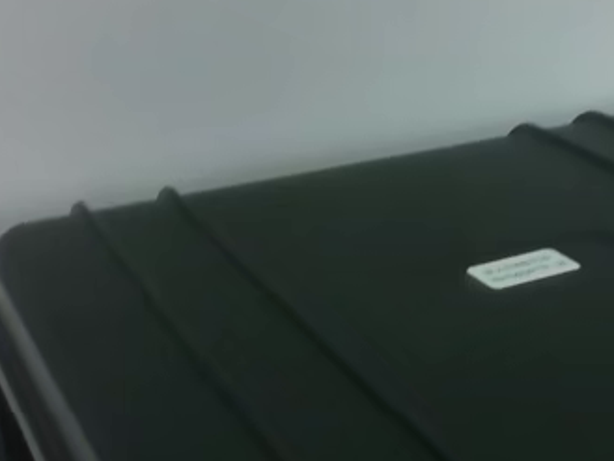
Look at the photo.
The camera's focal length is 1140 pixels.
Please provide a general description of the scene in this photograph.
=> The photograph shows a close view of a dark, ribbed surface with a rounded corner, resembling the outside of a hard case or lid. A small pale label with faint, illegible print is attached to it. The background is a plain, light grey surface, and the image is somewhat blurry.
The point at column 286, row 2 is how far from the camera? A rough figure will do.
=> ~48 cm.
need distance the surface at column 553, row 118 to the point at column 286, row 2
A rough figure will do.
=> ~19 cm.
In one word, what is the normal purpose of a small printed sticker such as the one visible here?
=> Identification
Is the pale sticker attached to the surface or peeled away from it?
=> Attached to the surface
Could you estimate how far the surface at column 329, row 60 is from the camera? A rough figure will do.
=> ~52 cm.
